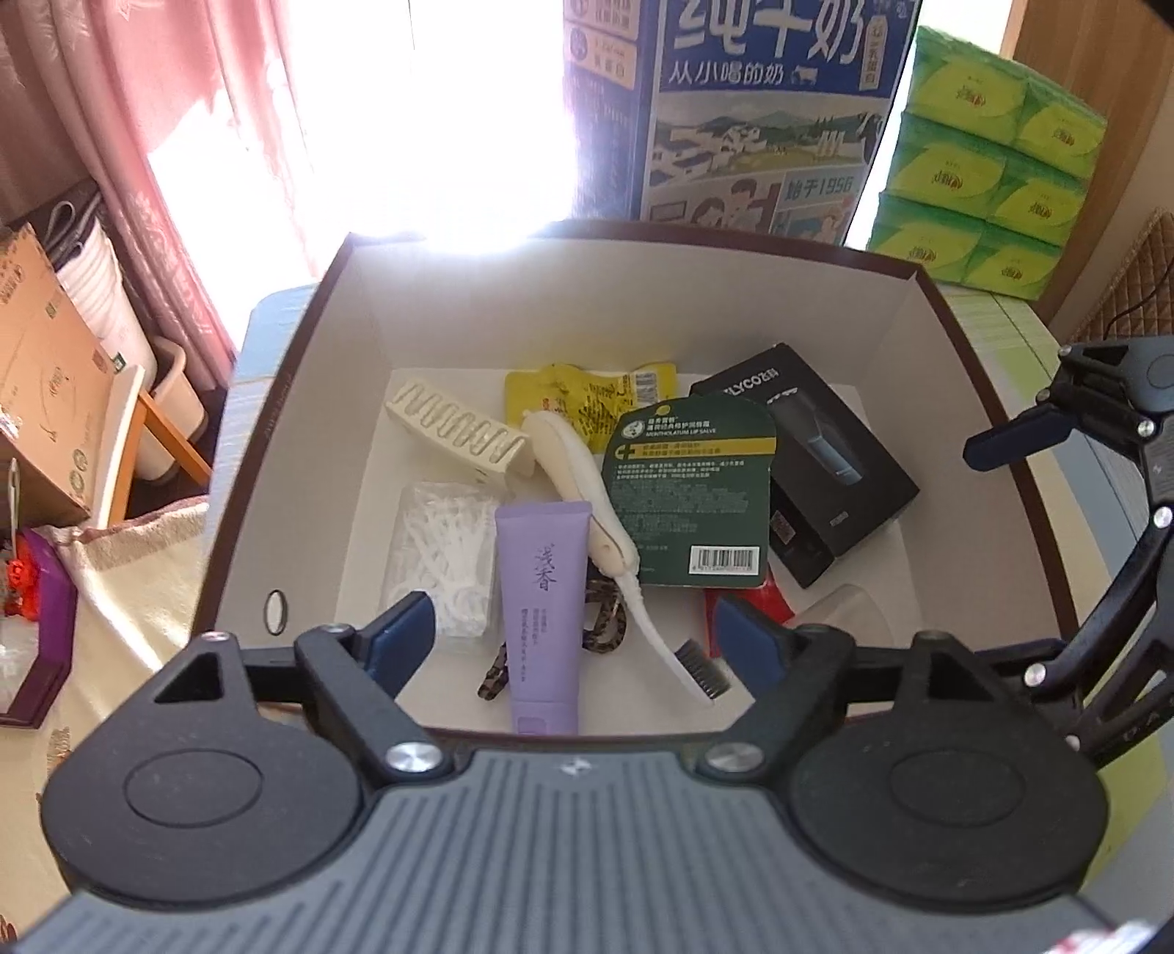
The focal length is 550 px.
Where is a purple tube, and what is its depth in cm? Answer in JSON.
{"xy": [540, 538], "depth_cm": 24.2}
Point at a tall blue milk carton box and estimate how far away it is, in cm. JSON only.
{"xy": [723, 114], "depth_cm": 24.6}
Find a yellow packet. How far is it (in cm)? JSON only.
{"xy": [593, 402], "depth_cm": 32.5}
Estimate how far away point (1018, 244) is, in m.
0.387
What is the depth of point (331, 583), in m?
0.262
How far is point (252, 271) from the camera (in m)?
1.146
